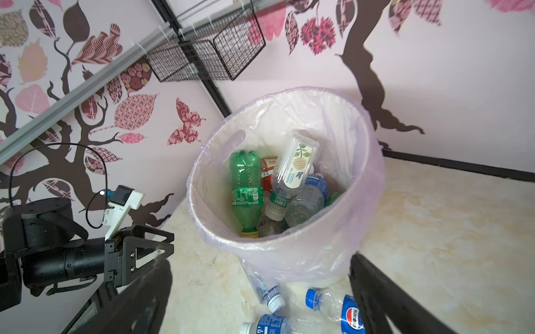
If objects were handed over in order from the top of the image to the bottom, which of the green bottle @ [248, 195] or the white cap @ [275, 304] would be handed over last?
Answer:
the white cap
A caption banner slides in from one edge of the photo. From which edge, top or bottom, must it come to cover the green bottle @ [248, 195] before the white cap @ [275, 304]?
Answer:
top
